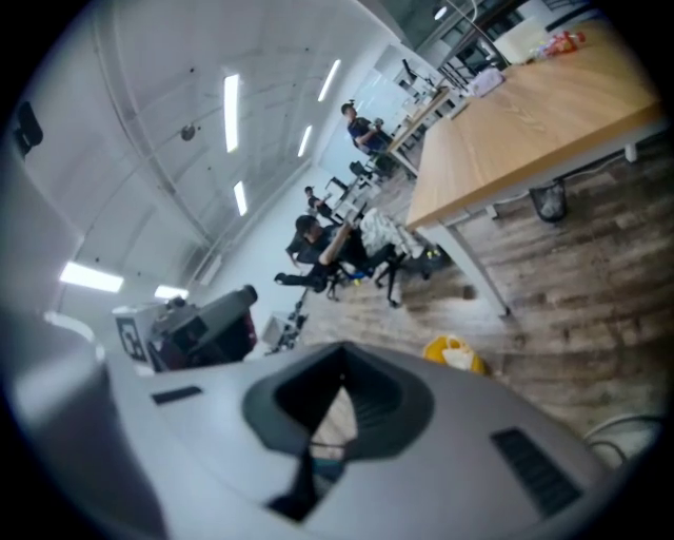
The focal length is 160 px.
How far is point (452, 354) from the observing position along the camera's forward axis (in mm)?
541

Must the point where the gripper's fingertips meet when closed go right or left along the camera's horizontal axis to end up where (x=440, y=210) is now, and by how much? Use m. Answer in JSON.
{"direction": "right", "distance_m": 0.220}

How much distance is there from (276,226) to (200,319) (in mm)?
5329

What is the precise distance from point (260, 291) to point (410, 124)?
496.4 centimetres

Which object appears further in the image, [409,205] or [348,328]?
[409,205]

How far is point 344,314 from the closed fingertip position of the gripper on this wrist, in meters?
2.052

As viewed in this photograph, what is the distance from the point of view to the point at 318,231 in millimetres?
1376

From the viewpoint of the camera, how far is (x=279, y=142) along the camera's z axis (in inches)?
171.51

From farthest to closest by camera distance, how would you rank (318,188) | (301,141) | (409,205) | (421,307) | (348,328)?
1. (318,188)
2. (301,141)
3. (409,205)
4. (348,328)
5. (421,307)

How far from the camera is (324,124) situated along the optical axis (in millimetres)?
4426

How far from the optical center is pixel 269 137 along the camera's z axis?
12.198 ft

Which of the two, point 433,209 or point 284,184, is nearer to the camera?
point 433,209

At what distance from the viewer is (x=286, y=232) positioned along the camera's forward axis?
4.976m

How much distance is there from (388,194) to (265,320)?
15.305ft

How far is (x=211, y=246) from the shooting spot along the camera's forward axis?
3.644m

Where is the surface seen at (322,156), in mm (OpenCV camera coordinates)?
(-714, -4162, 5447)

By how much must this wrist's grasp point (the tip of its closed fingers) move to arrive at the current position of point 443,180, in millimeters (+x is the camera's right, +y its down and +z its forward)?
(261, -258, 218)

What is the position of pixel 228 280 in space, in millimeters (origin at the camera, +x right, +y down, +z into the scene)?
(-3334, 479, 4073)

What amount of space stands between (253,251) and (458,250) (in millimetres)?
5123

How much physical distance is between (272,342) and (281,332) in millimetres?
392

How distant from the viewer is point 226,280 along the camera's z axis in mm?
4063

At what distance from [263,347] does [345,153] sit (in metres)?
6.885

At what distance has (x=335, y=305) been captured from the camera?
250.4cm

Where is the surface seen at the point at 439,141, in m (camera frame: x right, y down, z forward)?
(0.377, -0.467, 0.458)

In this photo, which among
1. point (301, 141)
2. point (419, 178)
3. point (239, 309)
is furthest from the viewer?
point (301, 141)

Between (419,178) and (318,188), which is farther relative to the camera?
(318,188)

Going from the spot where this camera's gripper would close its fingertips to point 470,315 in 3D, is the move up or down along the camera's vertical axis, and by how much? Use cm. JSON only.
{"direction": "down", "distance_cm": 23.8}
